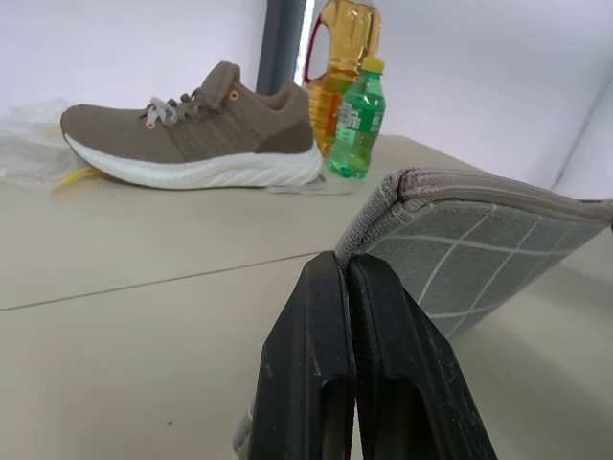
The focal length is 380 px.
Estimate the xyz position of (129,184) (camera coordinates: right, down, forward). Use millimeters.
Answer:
(-172, -47, 370)

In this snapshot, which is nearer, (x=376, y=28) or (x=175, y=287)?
(x=175, y=287)

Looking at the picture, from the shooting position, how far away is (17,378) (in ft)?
0.55

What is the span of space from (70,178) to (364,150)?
33.7cm

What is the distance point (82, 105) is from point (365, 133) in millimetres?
319

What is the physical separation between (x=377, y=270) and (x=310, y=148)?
0.37 m

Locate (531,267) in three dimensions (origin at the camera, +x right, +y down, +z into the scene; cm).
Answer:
(9.1, 1.4, 15.0)

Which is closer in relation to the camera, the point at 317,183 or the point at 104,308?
the point at 104,308

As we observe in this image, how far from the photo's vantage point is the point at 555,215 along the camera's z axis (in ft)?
0.38

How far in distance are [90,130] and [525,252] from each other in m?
0.37

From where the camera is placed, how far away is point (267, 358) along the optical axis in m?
0.07

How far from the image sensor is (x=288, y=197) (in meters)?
0.41

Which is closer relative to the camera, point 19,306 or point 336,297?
point 336,297

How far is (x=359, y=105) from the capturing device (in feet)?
1.55

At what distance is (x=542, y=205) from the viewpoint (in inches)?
4.35

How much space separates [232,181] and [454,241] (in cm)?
31.8

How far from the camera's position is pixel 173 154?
1.187ft

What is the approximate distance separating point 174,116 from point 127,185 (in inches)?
3.20

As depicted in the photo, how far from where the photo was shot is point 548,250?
0.14 metres

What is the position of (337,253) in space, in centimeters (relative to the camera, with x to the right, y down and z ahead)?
(0.8, 0.5, 9.1)

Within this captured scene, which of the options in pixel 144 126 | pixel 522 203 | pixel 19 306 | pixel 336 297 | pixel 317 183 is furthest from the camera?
pixel 317 183

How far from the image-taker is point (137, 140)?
355mm

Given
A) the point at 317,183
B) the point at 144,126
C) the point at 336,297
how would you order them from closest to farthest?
1. the point at 336,297
2. the point at 144,126
3. the point at 317,183
